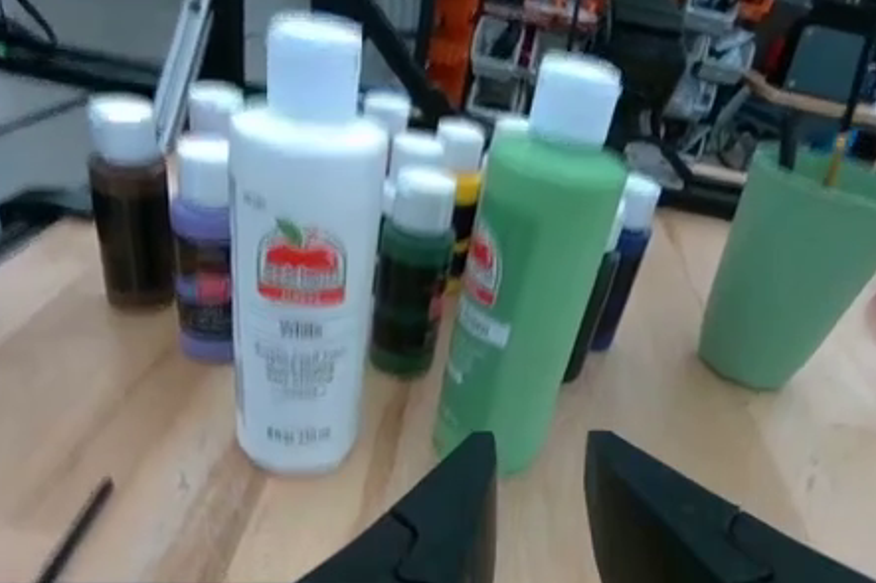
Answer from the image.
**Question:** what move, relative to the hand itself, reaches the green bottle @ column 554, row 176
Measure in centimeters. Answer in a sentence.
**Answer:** Move 1.5 centimetres to the right, 3.5 centimetres up and 11.5 centimetres forward.

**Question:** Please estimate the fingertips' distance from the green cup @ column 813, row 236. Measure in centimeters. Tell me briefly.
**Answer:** Around 26.3 centimetres, I'd say.

